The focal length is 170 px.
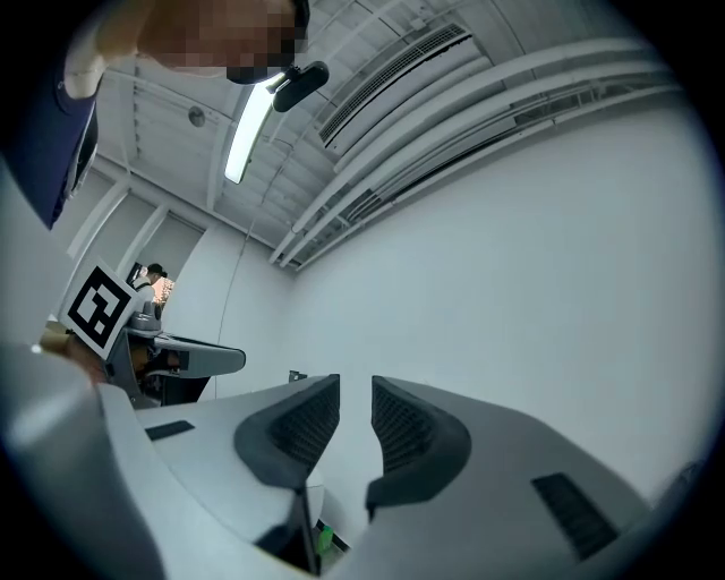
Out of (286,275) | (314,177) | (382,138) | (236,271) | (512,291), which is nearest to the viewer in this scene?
(512,291)

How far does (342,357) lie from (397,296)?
1.853 ft

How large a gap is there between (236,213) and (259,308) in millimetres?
1490

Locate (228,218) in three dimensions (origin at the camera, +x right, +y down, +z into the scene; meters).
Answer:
(-1.969, -1.063, 2.020)

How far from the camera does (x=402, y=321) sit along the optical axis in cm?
91.1

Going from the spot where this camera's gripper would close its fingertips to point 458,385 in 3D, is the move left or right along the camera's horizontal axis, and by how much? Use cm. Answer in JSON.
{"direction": "right", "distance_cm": 38.5}

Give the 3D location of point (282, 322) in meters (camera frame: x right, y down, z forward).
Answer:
(-1.177, 0.468, 2.363)

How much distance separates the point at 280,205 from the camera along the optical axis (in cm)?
197.7

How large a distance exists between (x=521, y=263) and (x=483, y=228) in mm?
289

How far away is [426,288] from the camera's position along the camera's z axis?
0.888 meters

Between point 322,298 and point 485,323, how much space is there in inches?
56.78

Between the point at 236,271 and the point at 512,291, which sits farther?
the point at 236,271

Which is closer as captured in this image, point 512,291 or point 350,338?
point 512,291

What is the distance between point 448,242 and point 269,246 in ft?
8.756

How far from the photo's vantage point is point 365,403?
0.843 meters

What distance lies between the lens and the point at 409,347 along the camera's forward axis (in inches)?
32.06

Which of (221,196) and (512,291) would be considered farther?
(221,196)

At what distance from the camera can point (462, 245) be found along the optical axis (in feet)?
2.682

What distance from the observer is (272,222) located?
223.6 centimetres

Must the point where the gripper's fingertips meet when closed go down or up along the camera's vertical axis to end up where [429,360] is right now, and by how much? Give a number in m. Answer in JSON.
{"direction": "down", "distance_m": 0.264}

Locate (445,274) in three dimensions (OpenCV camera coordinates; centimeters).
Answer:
(42.8, -8.2, 83.0)

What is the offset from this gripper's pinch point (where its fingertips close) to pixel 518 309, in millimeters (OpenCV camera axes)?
(604, 21, 416)

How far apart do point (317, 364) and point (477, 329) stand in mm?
1180

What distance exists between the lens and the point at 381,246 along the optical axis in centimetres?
134.3

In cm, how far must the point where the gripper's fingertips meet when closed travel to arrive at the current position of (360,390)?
95.6

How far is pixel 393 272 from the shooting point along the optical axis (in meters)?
1.120

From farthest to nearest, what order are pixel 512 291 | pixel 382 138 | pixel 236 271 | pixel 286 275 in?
pixel 286 275, pixel 236 271, pixel 382 138, pixel 512 291
